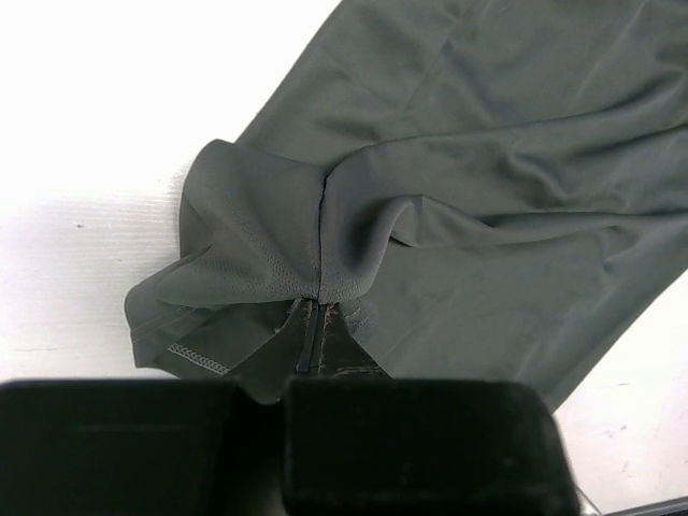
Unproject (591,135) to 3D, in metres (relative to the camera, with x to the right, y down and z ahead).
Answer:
(0.189, -0.093, 0.308)

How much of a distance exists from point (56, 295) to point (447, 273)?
0.248m

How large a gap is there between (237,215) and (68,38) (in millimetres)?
120

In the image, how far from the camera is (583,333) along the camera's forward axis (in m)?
0.359

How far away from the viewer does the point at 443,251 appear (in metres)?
0.297

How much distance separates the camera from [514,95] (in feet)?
0.939

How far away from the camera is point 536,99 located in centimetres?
29.1

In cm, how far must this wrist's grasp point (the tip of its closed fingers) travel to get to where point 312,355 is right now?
5.5

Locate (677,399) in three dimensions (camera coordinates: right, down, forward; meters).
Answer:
(0.347, 0.139, 0.424)

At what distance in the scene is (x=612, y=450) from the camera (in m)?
0.416

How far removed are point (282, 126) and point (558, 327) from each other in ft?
0.900

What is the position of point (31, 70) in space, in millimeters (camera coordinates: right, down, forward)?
(-150, -95, 206)

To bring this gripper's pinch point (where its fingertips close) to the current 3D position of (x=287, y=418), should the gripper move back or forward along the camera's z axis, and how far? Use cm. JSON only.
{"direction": "back", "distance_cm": 11.1}

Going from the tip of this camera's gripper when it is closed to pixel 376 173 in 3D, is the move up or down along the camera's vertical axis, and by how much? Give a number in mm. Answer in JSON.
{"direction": "up", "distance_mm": 72}

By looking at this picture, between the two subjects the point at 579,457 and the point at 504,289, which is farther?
the point at 579,457

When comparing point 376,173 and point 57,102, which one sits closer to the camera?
point 57,102

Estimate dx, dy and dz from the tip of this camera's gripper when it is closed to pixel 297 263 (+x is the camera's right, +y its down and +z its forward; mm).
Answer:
(-13, -16, 53)

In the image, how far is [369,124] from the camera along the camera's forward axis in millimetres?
262

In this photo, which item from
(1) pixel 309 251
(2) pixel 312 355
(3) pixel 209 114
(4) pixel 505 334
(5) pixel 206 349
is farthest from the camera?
(4) pixel 505 334

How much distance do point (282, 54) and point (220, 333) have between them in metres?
0.169

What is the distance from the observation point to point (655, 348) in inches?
15.54

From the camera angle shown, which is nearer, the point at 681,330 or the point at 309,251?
the point at 309,251

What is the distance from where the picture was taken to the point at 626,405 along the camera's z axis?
0.404m

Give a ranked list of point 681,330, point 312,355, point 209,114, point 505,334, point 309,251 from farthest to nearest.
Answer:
1. point 681,330
2. point 505,334
3. point 209,114
4. point 309,251
5. point 312,355

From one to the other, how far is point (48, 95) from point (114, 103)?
0.098ft

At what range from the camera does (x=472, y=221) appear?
11.44 inches

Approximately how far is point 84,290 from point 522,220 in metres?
0.291
